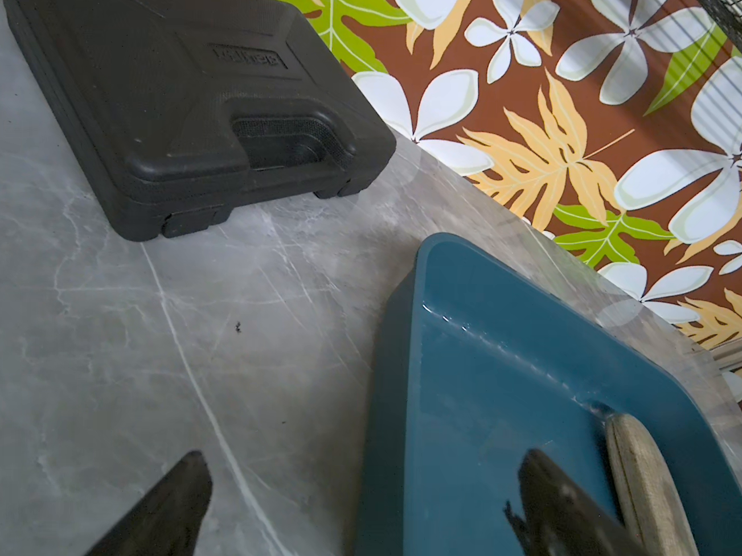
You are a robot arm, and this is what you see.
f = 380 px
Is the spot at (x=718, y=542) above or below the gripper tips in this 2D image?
Below.

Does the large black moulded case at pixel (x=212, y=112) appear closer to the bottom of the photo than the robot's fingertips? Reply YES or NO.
NO.

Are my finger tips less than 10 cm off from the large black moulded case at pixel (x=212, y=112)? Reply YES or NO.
NO.

